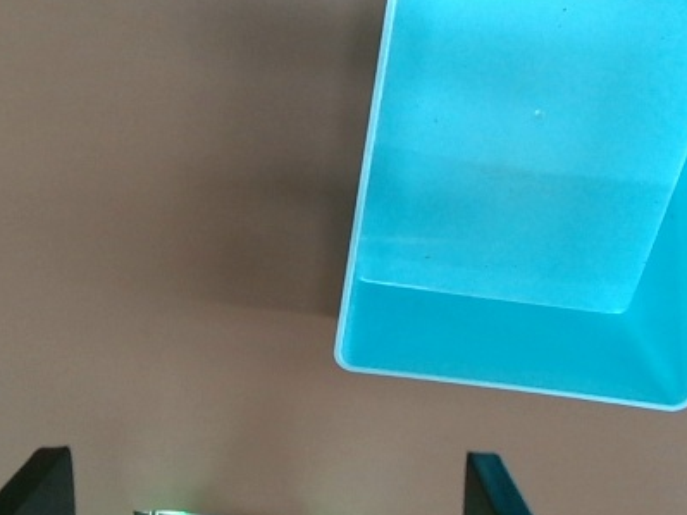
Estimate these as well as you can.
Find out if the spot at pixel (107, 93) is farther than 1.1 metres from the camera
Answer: No.
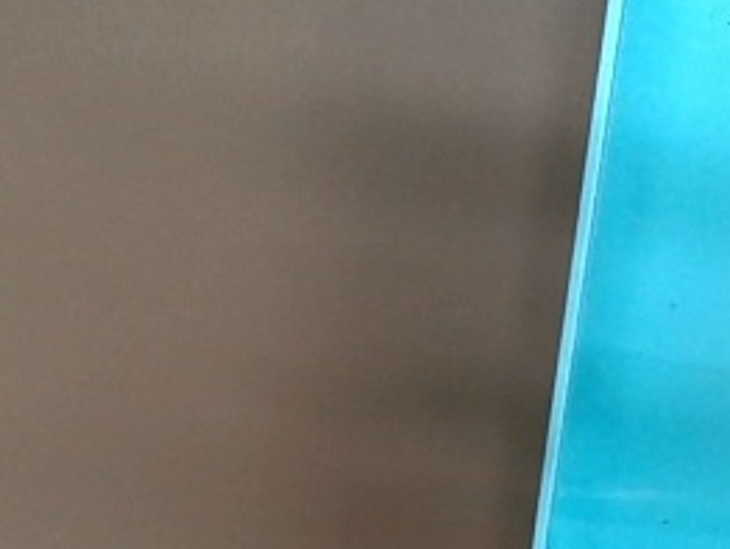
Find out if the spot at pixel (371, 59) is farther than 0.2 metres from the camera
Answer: Yes.
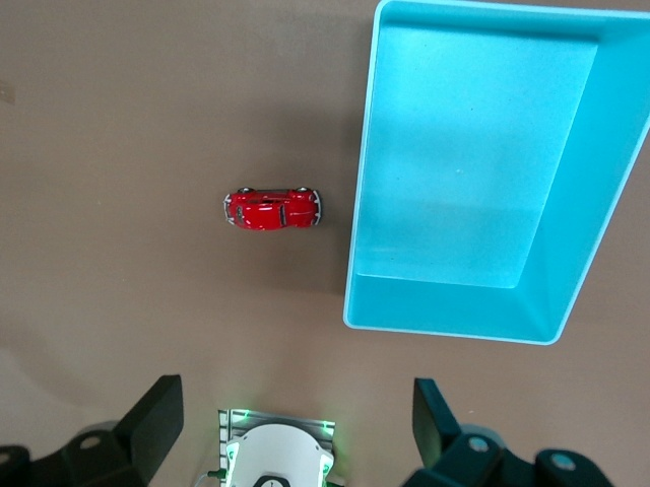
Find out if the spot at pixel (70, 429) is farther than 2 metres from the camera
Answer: No.
